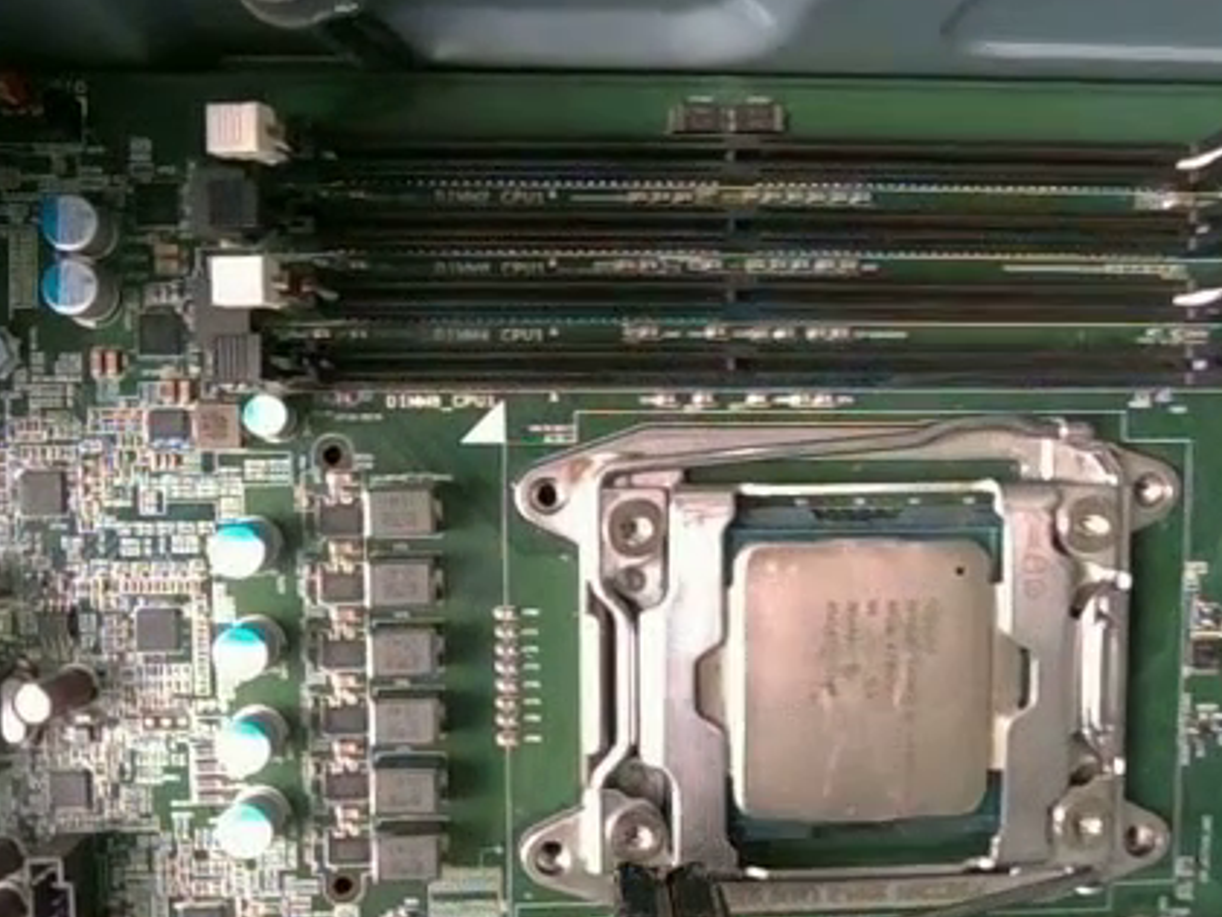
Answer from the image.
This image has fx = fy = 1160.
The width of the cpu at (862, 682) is 42 mm.
